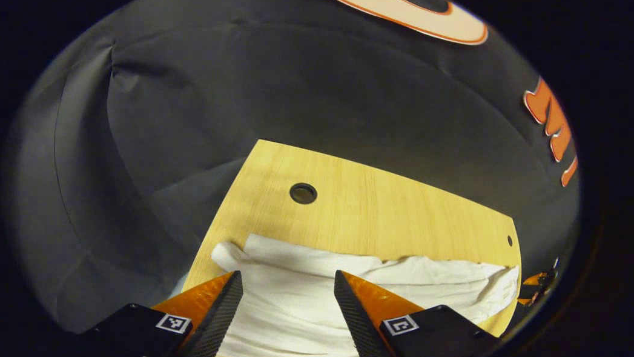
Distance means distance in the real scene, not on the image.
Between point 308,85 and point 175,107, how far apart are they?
0.271 m

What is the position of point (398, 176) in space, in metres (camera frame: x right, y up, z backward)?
(0.237, 0.012, -0.525)

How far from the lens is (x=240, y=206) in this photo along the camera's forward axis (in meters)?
0.348

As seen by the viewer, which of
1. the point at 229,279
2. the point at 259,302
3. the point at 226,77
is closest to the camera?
the point at 229,279

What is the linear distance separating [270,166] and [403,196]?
346 mm

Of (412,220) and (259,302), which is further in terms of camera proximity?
(412,220)

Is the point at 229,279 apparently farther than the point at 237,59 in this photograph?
No

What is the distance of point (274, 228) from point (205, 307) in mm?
262

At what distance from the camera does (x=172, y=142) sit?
334 mm

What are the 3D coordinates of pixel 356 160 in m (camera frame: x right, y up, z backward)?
(0.104, 0.054, -0.494)

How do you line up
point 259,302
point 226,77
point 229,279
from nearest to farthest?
1. point 229,279
2. point 259,302
3. point 226,77

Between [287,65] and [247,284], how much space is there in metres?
0.427

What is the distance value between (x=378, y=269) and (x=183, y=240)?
0.576m

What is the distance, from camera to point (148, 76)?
0.201 meters

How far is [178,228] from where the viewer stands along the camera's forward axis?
1.479 feet

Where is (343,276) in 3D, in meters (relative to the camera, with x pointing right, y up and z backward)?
(0.023, -0.085, -0.132)

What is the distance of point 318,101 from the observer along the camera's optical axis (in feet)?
1.209

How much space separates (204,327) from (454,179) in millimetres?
642

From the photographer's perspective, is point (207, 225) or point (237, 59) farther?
point (207, 225)

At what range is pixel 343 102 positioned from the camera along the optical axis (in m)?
0.365

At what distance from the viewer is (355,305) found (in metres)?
0.090

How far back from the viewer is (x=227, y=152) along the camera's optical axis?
45.5 cm

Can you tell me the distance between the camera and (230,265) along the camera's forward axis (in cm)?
23.4
